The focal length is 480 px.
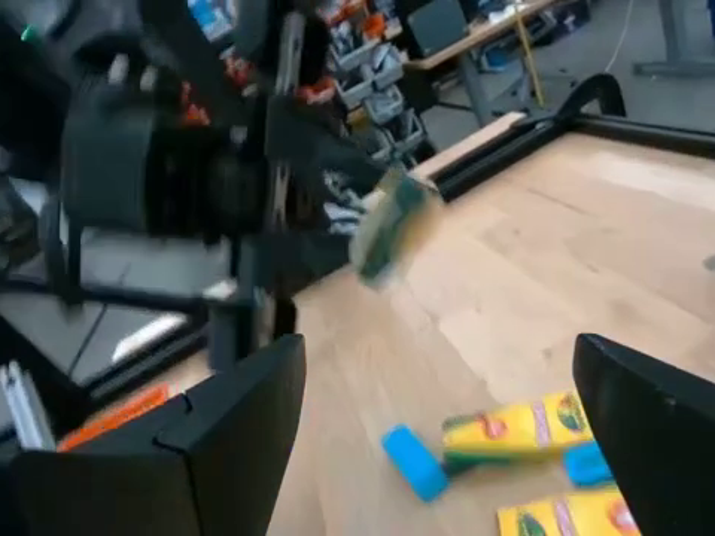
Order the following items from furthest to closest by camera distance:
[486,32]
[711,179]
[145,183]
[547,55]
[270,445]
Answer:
1. [547,55]
2. [486,32]
3. [711,179]
4. [145,183]
5. [270,445]

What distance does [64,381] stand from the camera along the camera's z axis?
598 millimetres

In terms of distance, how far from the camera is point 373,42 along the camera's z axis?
2.133 m

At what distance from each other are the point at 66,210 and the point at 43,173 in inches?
2.17

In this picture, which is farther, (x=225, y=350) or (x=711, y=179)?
(x=711, y=179)

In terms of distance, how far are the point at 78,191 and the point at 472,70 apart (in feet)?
9.036

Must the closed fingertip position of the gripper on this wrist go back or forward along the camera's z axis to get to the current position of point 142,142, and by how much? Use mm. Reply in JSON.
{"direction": "forward", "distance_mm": 76}

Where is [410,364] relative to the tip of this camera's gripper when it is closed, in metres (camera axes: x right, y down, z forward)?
(0.027, 0.062, 0.296)

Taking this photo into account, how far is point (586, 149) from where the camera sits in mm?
563

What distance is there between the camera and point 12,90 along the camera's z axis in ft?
0.681

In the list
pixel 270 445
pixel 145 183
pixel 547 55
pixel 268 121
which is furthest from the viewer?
pixel 547 55

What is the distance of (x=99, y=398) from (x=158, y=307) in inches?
5.39

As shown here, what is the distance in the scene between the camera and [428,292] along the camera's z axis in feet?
1.570

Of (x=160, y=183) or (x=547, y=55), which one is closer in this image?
(x=160, y=183)

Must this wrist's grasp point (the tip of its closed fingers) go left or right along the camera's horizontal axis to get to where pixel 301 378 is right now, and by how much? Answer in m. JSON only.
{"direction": "left", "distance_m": 0.030}

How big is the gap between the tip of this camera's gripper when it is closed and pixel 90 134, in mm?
155

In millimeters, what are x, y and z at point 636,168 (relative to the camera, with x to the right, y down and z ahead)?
(288, -102, 474)

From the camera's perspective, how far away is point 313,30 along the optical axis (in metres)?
0.247

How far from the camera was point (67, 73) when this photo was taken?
0.731 ft

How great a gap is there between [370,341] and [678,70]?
3.003 meters

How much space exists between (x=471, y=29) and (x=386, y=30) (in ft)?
1.266

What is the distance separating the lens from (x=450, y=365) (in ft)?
1.244

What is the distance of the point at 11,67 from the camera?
204mm

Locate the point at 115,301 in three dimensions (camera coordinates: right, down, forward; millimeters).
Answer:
(-281, 39, 582)

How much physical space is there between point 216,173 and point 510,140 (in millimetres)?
522

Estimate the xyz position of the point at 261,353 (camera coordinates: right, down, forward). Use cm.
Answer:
(-1.8, 1.7, 9.4)

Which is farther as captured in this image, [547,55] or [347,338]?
[547,55]
